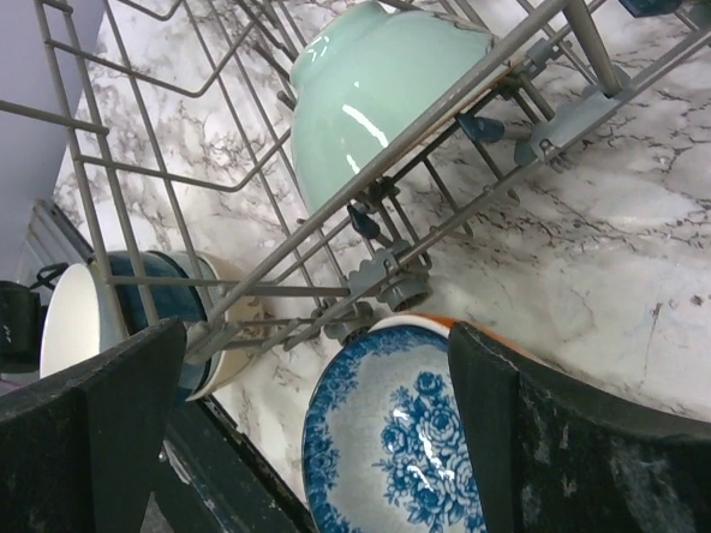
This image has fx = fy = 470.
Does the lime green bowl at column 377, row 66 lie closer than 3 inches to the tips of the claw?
Nope
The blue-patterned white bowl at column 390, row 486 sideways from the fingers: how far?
37 millimeters right
